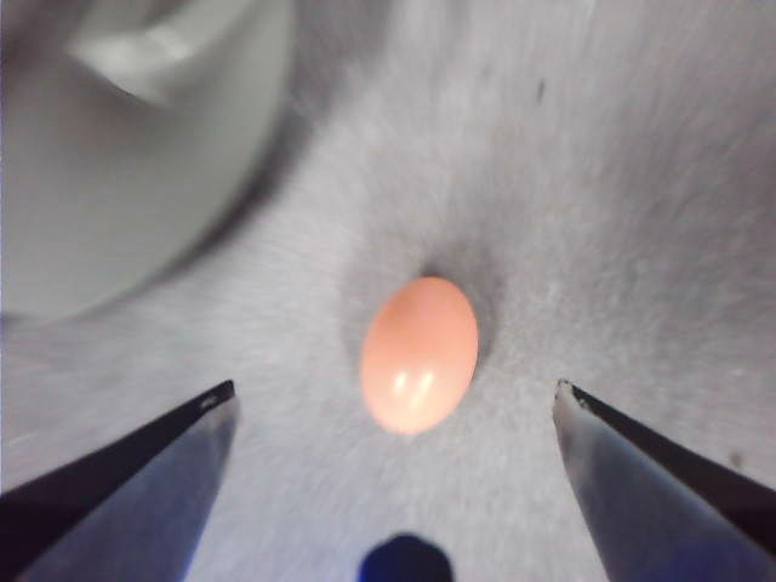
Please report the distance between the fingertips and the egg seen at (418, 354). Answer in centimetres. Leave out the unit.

6

